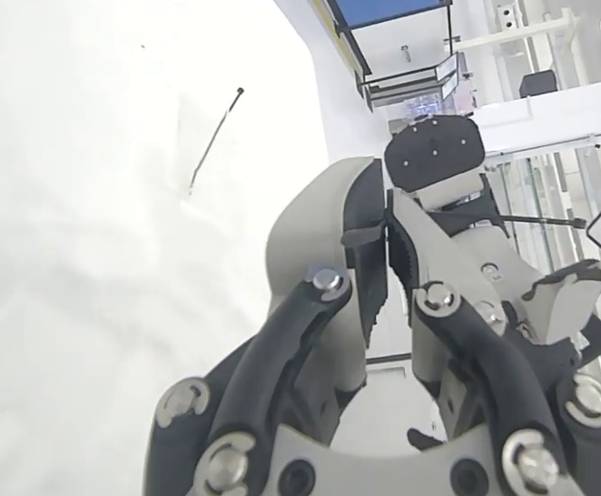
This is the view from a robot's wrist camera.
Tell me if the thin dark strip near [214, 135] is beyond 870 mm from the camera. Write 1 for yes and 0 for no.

0

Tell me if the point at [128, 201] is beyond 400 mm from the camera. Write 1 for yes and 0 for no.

0

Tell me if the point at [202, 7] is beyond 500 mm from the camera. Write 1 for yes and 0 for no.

0

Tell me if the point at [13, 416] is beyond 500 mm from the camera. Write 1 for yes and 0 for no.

0

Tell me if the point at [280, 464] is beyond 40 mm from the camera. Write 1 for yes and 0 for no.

1

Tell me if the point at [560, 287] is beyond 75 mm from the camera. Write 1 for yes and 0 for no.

1

